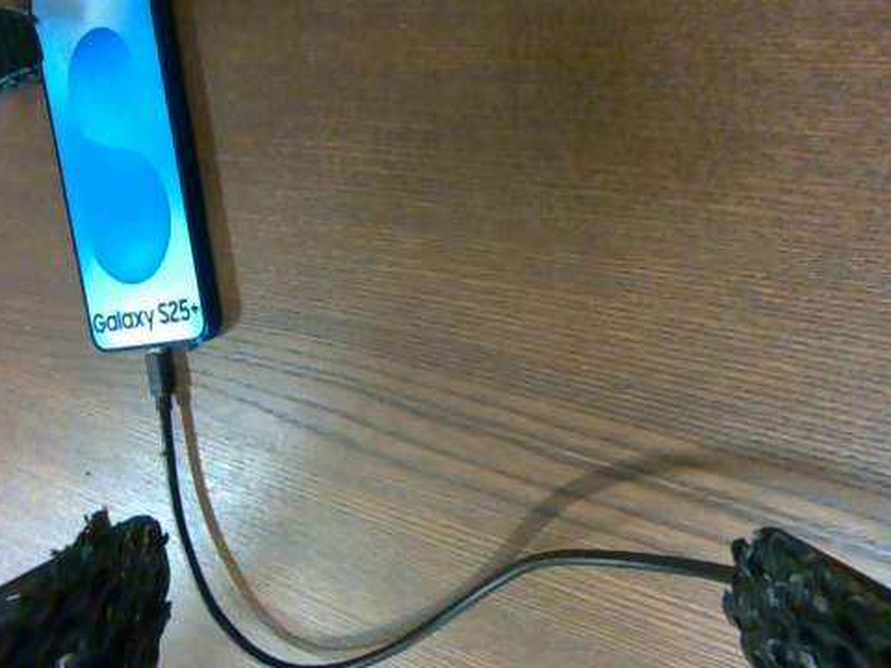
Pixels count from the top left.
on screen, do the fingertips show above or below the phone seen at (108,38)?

below

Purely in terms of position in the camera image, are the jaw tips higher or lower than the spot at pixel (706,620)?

higher

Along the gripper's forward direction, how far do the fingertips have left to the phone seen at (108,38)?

19.3 centimeters

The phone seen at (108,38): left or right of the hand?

left

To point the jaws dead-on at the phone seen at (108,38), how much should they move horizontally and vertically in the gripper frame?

left: 14.2 centimeters, then up: 7.9 centimeters

